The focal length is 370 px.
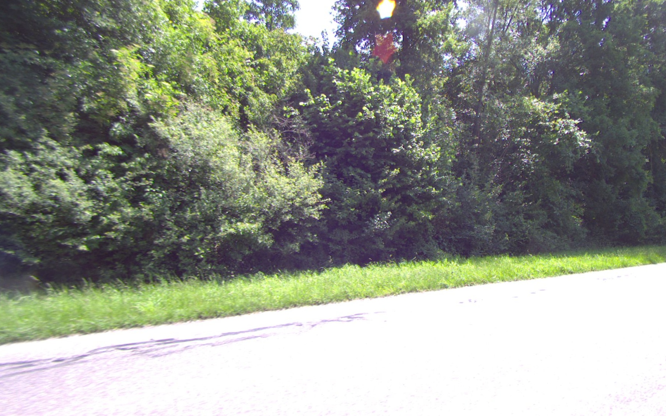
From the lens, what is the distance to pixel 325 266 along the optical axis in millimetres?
10106

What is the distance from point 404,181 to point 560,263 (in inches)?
187

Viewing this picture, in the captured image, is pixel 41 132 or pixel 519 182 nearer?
pixel 41 132

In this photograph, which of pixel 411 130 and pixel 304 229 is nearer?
pixel 304 229

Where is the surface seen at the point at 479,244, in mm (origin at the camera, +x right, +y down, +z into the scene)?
(5359, 1298, 13683)

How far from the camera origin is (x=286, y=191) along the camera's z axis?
8.68 meters

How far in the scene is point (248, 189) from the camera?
8.96 metres

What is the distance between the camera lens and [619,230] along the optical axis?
1898cm

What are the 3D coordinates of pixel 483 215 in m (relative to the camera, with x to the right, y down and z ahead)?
(5.42, 0.27, 13.49)

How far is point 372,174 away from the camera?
38.0 feet

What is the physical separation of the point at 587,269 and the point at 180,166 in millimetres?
11067

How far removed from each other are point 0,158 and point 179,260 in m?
3.75

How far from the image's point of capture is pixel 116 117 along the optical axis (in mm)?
8784

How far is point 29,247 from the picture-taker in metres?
2.05

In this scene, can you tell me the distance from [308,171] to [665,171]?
30.5 metres

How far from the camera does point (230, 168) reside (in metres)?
8.12

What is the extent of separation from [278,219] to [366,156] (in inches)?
153

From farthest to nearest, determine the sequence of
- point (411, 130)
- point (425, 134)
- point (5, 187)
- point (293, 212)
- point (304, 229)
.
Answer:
point (425, 134), point (411, 130), point (304, 229), point (293, 212), point (5, 187)

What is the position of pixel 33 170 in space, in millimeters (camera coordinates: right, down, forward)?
(-5248, -631, 6576)

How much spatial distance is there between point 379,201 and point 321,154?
9.07 feet

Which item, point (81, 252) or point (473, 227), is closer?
point (81, 252)

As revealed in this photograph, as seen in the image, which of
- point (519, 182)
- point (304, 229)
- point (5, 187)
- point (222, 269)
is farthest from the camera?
point (519, 182)

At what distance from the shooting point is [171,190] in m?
8.37
